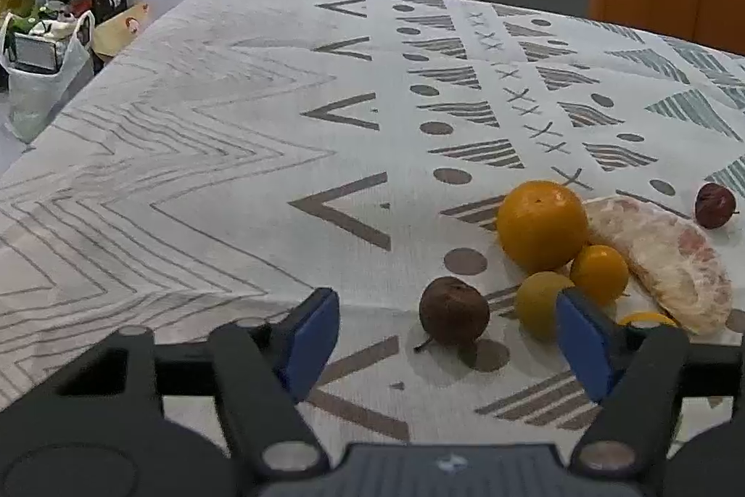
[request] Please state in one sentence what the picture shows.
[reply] The picture shows a robotic gripper positioned before several pieces of fruit on a table covered with a patterned cloth.
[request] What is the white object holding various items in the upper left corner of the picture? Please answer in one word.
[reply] Bag
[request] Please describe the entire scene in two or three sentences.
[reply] A table is covered with a pale cloth printed with brown and green geometric shapes, and a group of orange and yellowish fruits lies on its right side beside a peeled, segmented piece of fruit. A dark, round, wrinkled fruit sits near the centre, and a smaller dark red one lies near the right edge. The black gripper with blue pads occupies the foreground, while a filled plastic bag is visible in the upper left corner.
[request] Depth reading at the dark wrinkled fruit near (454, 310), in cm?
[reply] approximately 18.5cm
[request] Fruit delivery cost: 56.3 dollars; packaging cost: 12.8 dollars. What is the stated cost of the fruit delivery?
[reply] The fruit delivery costs 56.3 dollars.
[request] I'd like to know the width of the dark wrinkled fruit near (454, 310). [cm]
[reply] approximately 2.6cm
